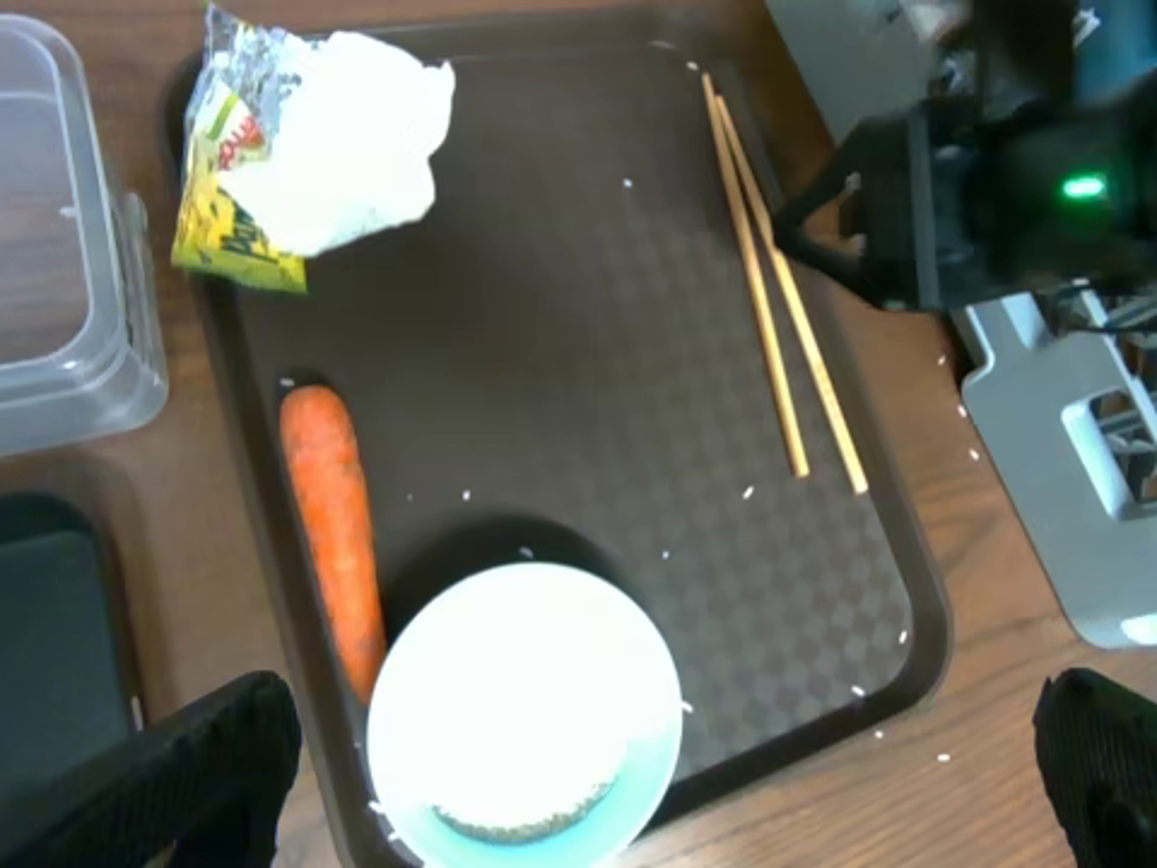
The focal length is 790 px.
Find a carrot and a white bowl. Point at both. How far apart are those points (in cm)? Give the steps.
Carrot: pixel (314, 418), depth ≈ 32.4 cm
White bowl: pixel (533, 652), depth ≈ 33.3 cm
Offset across the image ≈ 13.4 cm
Depth offset = 33.3 − 32.4 = 0.9 cm
Distance = √(offset across the image² + depth offset²) = √(13.4² + 0.9²) = 13.4 cm
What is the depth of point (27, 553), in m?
0.306
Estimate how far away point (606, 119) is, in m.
0.432
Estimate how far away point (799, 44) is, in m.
0.478
